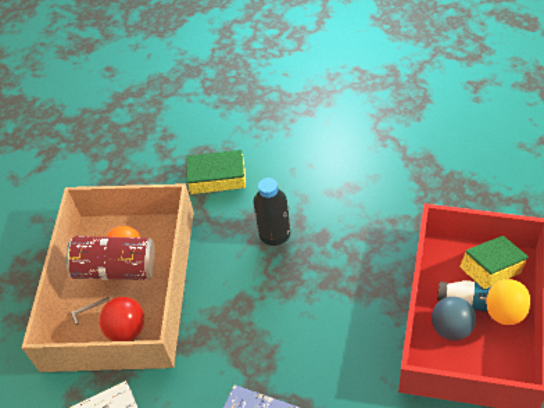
Query: The surface at x=435, y=118 is how far from the camera? Tell me briefly.
Result: I'd estimate 139.8 centimetres.
Query: Give me the depth of the sponge located at x=215, y=171. Tell me briefly.
Result: Approximately 131.2 centimetres.
Query: How much distance separates the camera from the bottle located at x=271, y=213? Tell me briefly.
Result: Its depth is about 117.2 centimetres.
Query: depth of the ball located at x=454, y=318
Tell me briefly.
Result: The ball located at x=454, y=318 sits about 104.3 centimetres away.
Query: dist the sponge located at x=215, y=171 to the surface at x=435, y=118? Tell me briefly.
Result: Close to 43.5 centimetres.
